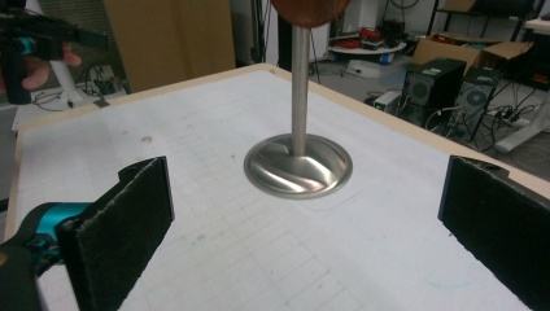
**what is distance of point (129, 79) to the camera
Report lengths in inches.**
72.9 in

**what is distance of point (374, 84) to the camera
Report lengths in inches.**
93.0 in

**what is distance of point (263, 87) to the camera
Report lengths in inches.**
24.7 in

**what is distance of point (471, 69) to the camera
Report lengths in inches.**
62.2 in

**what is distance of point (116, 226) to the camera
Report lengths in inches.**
2.4 in

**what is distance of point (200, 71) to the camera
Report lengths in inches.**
79.9 in

